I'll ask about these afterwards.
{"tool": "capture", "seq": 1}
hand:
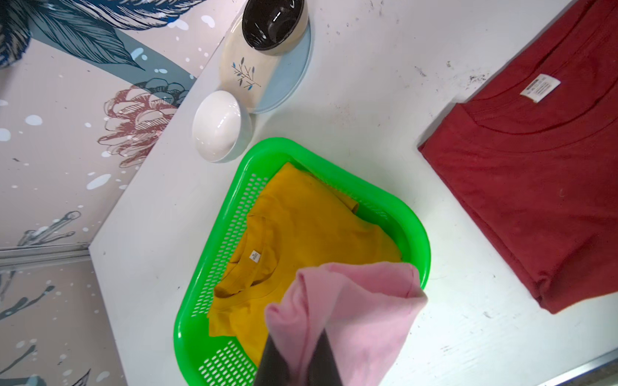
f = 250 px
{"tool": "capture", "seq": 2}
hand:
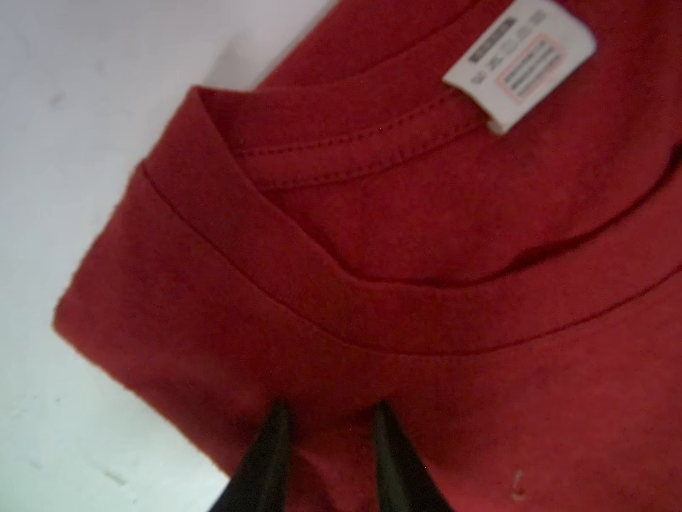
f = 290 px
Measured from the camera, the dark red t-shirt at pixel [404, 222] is 0.081 m away.
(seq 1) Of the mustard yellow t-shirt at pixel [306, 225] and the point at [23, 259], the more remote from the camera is the point at [23, 259].
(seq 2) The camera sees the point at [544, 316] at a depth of 0.083 m.
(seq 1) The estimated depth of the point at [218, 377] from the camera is 0.343 m.
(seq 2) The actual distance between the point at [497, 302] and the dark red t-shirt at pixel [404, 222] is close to 0.033 m.
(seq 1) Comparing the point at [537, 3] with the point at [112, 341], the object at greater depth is the point at [112, 341].
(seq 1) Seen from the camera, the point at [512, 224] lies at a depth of 0.285 m.
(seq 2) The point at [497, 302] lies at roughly 0.082 m from the camera.
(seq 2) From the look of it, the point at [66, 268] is 0.097 m from the camera.
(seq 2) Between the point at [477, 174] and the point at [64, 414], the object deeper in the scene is the point at [64, 414].
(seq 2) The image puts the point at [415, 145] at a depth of 0.079 m.
